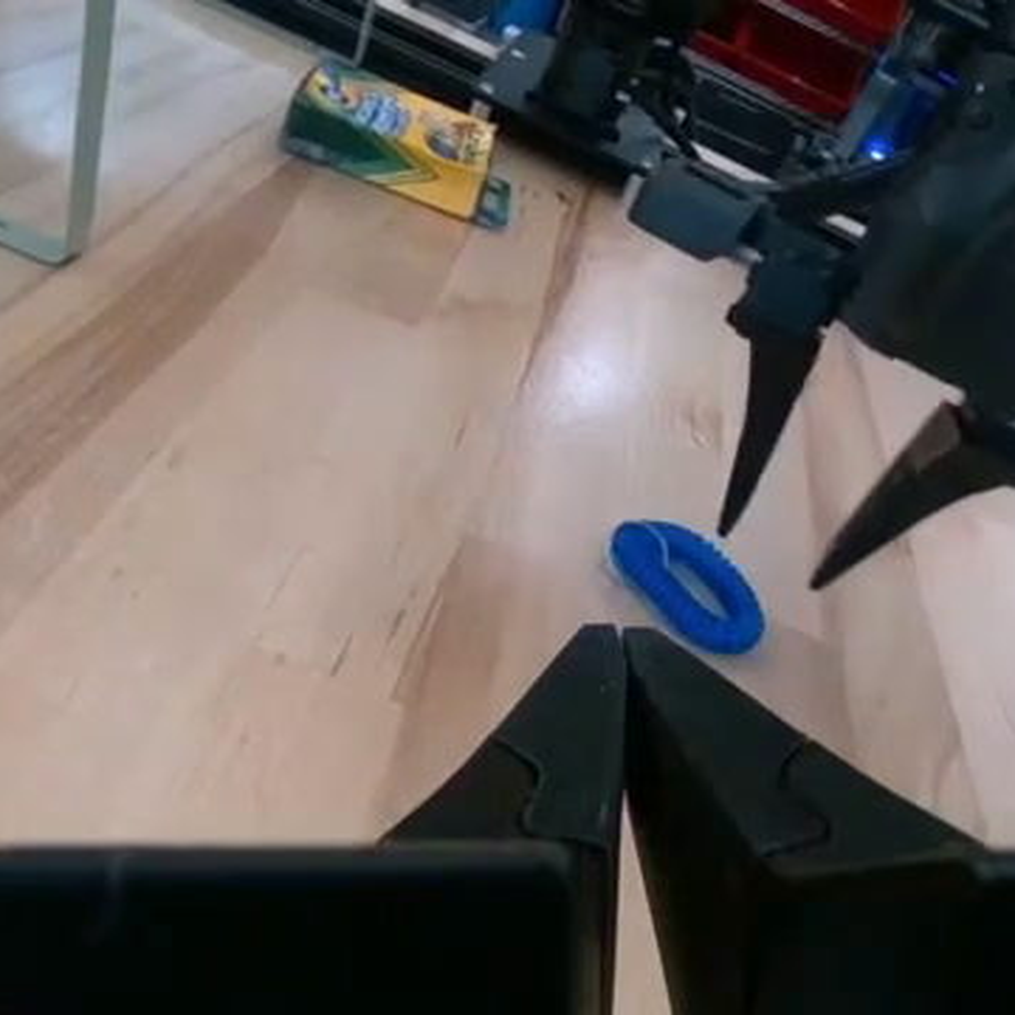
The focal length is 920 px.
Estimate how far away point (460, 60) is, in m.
0.592
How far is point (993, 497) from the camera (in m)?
0.470
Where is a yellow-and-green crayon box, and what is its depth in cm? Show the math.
Pixel: (367, 128)
Endpoints: (295, 99), (490, 173)
Size in pixels = √((490 − 295)² + (173 − 99)²) = 209 px
Physical size ≈ 9.8 cm
Distance from the camera = focal length × physical size ÷ size in pixels = 920 × 9.8 ÷ 209 = 43.1 cm
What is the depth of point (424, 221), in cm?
44.5
